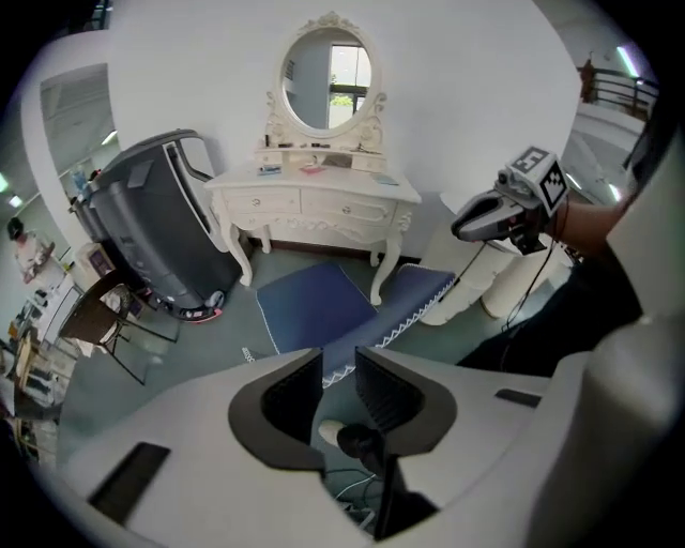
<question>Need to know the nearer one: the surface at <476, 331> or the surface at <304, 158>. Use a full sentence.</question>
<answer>Of the surface at <476, 331> and the surface at <304, 158>, the camera is closer to the surface at <304, 158>.</answer>
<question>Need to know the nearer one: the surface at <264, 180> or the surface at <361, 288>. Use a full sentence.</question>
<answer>Of the surface at <264, 180> and the surface at <361, 288>, the camera is closer to the surface at <264, 180>.</answer>
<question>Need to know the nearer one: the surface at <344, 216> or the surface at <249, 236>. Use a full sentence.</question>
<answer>Of the surface at <344, 216> and the surface at <249, 236>, the camera is closer to the surface at <344, 216>.</answer>
